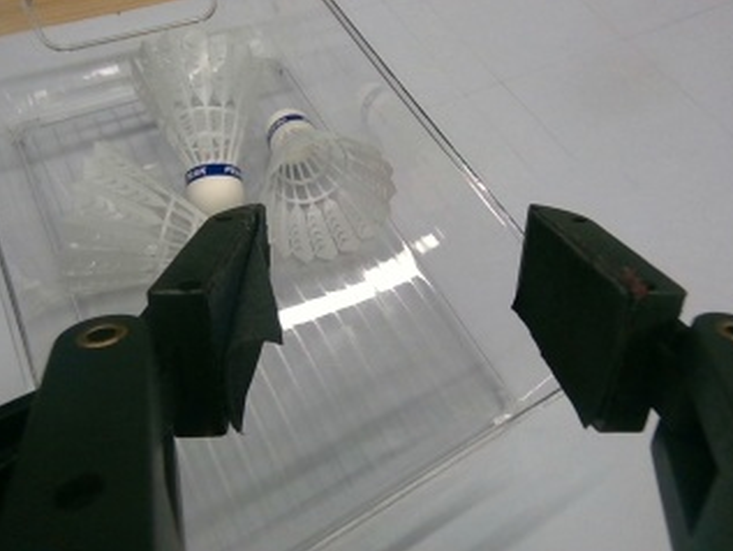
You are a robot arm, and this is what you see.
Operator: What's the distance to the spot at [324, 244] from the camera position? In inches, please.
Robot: 9.7 in
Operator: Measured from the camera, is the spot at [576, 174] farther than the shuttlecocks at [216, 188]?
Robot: Yes
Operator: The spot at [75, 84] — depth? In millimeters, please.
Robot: 284 mm
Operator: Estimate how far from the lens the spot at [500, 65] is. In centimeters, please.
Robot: 33.7 cm
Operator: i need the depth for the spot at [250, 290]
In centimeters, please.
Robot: 9.9 cm
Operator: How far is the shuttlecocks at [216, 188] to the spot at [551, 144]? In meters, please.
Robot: 0.203 m
